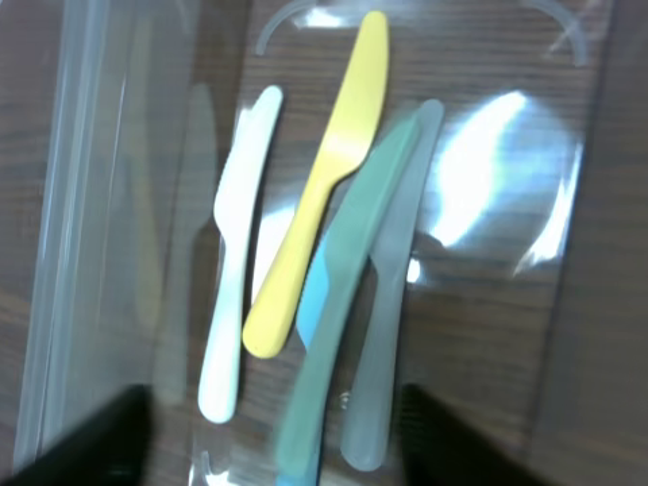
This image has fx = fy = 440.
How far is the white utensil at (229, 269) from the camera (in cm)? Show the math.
True size ≈ 16.5 cm
Edge pixels: (207, 417), (255, 103)
Size in the image = √((255 − 207)² + (417 − 103)²) = 318 px
Depth = focal length × true size ÷ size in the image = 440 × 16.5 ÷ 318 = 22.8 cm
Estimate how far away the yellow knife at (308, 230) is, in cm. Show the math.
True size ≈ 17.0 cm
Edge pixels: (259, 357), (388, 28)
Size in the image = √((388 − 259)² + (357 − 28)²) = 353 px
Depth = focal length × true size ÷ size in the image = 440 × 17.0 ÷ 353 = 21.2 cm
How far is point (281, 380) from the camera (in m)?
0.225
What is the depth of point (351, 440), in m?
0.211
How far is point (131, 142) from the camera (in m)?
0.250
